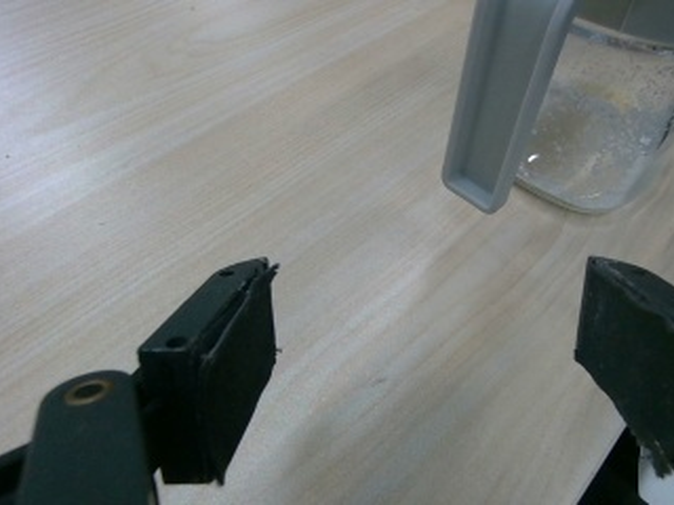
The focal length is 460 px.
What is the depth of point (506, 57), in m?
0.112
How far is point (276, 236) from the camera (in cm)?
16.6
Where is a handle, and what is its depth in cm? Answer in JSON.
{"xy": [521, 26], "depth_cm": 10.6}
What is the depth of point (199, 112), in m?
0.205
